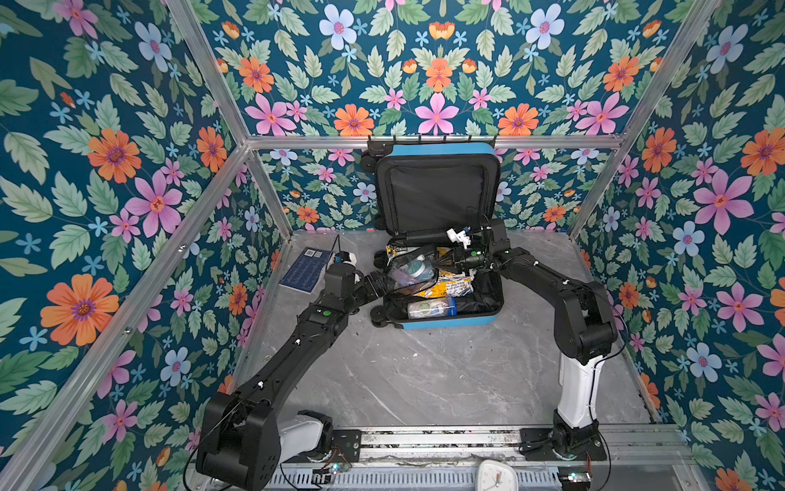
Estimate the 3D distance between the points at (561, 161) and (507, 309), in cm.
53.7
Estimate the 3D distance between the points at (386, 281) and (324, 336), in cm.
23.9
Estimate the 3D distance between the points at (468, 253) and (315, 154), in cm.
60.5
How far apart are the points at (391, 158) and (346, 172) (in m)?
0.27
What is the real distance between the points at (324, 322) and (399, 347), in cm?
39.2
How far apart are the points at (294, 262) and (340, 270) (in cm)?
55.9
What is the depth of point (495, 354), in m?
0.91
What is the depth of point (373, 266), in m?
1.10
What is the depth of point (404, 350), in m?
0.92
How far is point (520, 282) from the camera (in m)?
0.69
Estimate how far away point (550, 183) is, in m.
1.09
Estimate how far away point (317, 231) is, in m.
1.26
